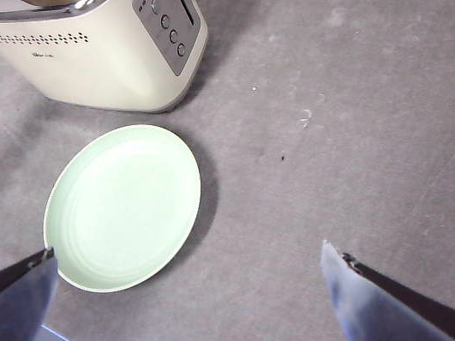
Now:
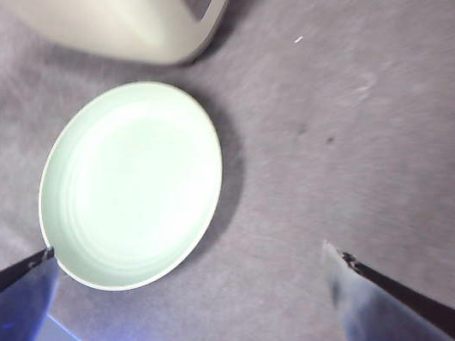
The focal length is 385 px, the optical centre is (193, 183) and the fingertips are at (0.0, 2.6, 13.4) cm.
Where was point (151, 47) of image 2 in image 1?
[140, 98]
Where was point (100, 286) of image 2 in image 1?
[97, 289]
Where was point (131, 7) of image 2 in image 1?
[128, 65]
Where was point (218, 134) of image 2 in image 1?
[196, 161]
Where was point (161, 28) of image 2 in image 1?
[149, 82]
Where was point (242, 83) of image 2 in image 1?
[213, 122]
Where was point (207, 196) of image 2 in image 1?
[190, 208]
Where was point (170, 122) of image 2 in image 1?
[157, 154]
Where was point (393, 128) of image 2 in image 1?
[327, 146]
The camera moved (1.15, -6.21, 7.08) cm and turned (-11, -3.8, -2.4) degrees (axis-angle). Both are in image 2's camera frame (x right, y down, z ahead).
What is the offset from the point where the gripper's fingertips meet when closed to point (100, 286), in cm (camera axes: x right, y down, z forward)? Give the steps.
In image 1: (97, 289)
Lens distortion: small
Without the rotation = (97, 289) rotated by (11, 3.8, 2.4) degrees = (124, 208)
Disparity in y = 208 - 286 = -78 px
Pixels from centre = 208 - 183 = 25 px
Depth = (focal length × move down - pixels from centre × move ahead) / disparity = (385 × (-6.21) - 25 × 7.08) / (-78) = (-2390.85 - 177) / (-78) = -2567.85 / (-78) = 32.9 cm
Right of the camera = (x - centre x) × depth / focal length = (100 - 193) × 32.9 / 385 = -7.9 cm
Down from the camera = (y - centre y) × depth / focal length = (286 - 183) × 32.9 / 385 = 8.8 cm
Offset = (right, down, depth) - fingertips = (-7.9, 8.8, 32.9) - (0.0, 2.6, 13.4) = (-7.9, 6.2, 19.5) cm
Between the fingers? no
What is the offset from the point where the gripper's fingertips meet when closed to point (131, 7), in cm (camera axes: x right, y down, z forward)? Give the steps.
In image 1: (128, 65)
Lens distortion: small
Without the rotation = (128, 65) rotated by (11, 3.8, 2.4) degrees = (157, -23)
Disparity in y = -23 - 7 = -30 px
Pixels from centre = -23 - 183 = -206 px
Depth = (focal length × move down - pixels from centre × move ahead) / disparity = (385 × (-6.21) - (-206) × 7.08) / (-30) = (-2390.85 - (-1458.48)) / (-30) = -932.37 / (-30) = 31.1 cm
Right of the camera = (x - centre x) × depth / focal length = (131 - 193) × 31.1 / 385 = -5.0 cm
Down from the camera = (y - centre y) × depth / focal length = (7 - 183) × 31.1 / 385 = -14.2 cm
Offset = (right, down, depth) - fingertips = (-5.0, -14.2, 31.1) - (0.0, 2.6, 13.4) = (-5.0, -16.8, 17.7) cm
Between the fingers? no
